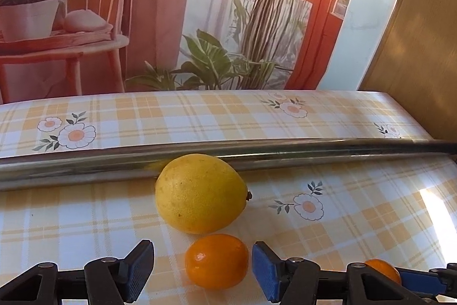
The lemon near (201, 193) and the orange near (216, 259): distance, in centimetres? Return JSON.

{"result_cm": 4.1}

Jaw opening for the lemon near (201, 193), in centimetres? Return JSON.

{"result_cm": 5.6}

Please tell me the depth of the metal pole as seen from the camera. (Unit: centimetres) Return JSON.

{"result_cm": 21.1}

